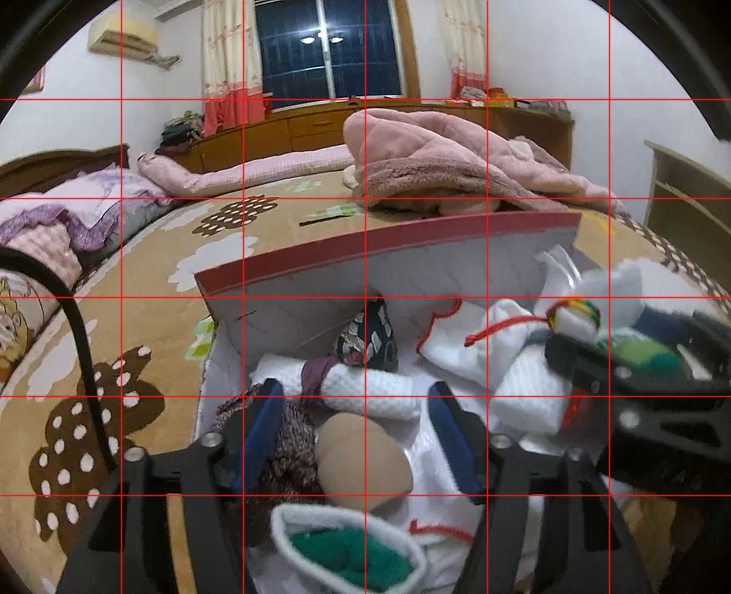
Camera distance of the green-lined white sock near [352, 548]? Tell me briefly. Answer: 6.8 centimeters, roughly.
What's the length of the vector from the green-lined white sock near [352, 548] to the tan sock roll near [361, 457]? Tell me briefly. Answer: Somewhere around 4.1 centimeters.
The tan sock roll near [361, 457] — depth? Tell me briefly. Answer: It's about 10.4 centimeters away.
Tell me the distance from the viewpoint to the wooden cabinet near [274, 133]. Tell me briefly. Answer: Maybe 178.4 centimeters.
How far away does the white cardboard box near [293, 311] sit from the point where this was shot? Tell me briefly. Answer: That's 16.0 centimeters.
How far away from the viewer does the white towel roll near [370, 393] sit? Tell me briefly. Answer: Looks like 13.7 centimeters.
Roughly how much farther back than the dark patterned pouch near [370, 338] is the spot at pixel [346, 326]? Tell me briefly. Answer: The spot at pixel [346, 326] is farther by 2.6 centimeters.
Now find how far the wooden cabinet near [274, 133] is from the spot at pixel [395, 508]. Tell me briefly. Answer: About 232.3 centimeters apart.
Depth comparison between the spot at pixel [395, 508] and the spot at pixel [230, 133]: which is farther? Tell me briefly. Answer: the spot at pixel [230, 133]
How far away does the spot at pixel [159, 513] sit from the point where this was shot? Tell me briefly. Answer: The depth is 4.9 centimeters.
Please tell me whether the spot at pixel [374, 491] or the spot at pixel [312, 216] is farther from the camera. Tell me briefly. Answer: The spot at pixel [312, 216] is more distant.
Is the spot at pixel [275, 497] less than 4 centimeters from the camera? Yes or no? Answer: No.
